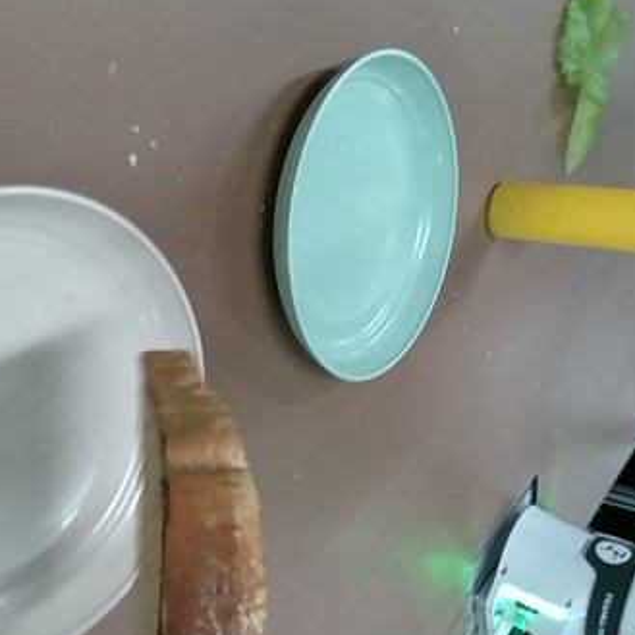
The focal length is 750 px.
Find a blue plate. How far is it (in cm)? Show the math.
Pixel: (369, 176)
Endpoints: (347, 379), (384, 51)
Size in pixels = sqrt((384 - 347)^2 + (379 - 51)^2) = 330 px
Actual size: about 20.2 cm
Depth = focal length * actual size / size in pixels = 750 * 20.2 / 330 = 45.9 cm
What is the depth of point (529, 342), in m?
0.842
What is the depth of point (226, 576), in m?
0.127
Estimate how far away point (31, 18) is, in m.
0.292
